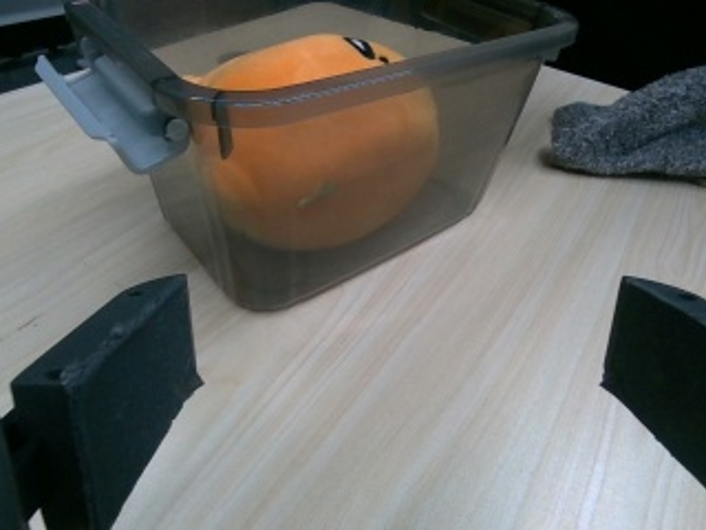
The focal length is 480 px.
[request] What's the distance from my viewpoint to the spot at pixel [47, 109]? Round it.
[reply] Around 40 cm.
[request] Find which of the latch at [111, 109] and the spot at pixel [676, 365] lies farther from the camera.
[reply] My answer is the latch at [111, 109].
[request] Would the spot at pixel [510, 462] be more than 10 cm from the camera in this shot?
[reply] Yes
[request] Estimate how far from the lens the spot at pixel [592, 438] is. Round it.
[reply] Close to 22 cm.
